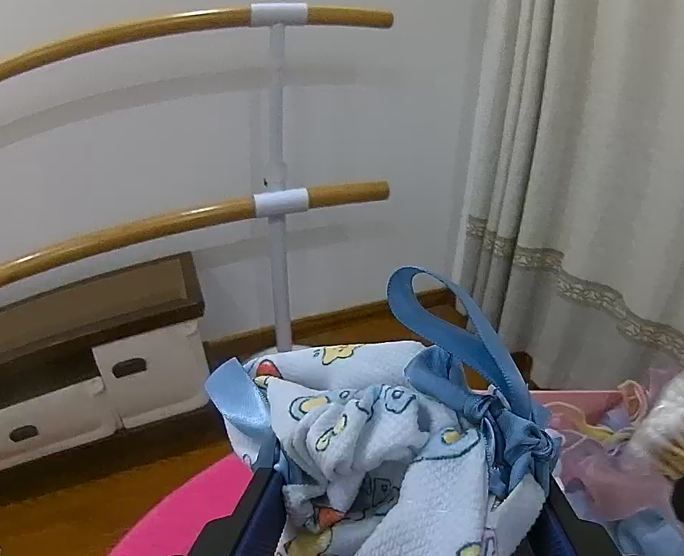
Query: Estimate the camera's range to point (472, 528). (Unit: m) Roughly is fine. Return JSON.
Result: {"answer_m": 0.07}
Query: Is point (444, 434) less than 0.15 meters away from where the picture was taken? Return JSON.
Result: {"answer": true}
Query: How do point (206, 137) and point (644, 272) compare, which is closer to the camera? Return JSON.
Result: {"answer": "point (644, 272)"}
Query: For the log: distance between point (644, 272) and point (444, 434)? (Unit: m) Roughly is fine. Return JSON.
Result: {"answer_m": 1.05}
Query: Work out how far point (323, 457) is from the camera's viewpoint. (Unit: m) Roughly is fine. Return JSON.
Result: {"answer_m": 0.10}
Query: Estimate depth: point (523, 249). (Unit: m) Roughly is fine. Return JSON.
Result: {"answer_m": 1.23}
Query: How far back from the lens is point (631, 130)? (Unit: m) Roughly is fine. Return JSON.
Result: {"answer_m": 0.86}
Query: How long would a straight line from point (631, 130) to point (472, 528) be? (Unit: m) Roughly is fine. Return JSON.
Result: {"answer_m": 1.10}
